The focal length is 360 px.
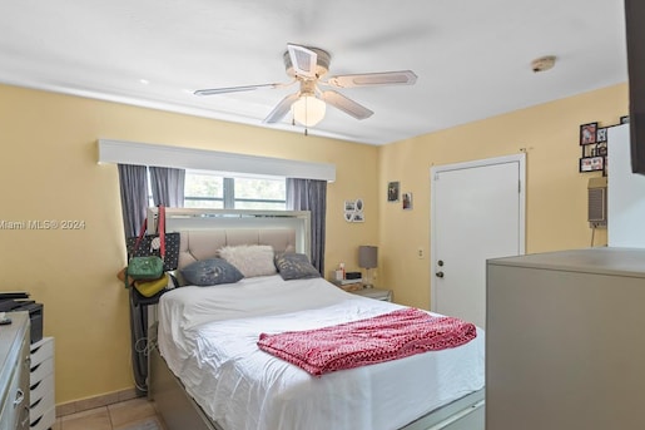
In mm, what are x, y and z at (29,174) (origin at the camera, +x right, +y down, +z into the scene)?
(-2225, -299, 2743)

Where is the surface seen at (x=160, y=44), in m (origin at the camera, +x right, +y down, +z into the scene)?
(-0.93, -0.98, 2.10)

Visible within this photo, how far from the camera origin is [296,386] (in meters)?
1.47

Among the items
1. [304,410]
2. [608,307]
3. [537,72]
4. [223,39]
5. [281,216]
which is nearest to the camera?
[608,307]

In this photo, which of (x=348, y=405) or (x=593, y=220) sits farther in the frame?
(x=593, y=220)

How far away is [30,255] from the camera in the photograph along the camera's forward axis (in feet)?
8.95

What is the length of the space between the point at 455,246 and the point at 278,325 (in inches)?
86.5

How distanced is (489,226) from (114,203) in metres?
3.40

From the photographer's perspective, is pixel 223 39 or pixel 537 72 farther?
pixel 537 72

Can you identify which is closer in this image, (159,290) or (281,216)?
(159,290)

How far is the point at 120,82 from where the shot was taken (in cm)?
263

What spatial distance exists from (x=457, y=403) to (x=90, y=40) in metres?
2.92

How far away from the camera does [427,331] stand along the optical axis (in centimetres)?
204

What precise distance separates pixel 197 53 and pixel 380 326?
2021 millimetres

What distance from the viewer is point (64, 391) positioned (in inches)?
111

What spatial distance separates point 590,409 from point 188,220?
10.5 feet

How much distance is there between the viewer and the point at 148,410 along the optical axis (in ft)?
9.42

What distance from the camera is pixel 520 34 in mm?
1976

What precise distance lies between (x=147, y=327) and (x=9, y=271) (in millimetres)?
1060

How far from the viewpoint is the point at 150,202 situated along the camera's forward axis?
3.17 m

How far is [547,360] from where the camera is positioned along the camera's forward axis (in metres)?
0.76

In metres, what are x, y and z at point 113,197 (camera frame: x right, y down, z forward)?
(-1.78, -0.14, 3.05)

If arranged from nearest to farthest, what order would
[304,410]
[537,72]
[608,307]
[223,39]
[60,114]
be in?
[608,307], [304,410], [223,39], [537,72], [60,114]
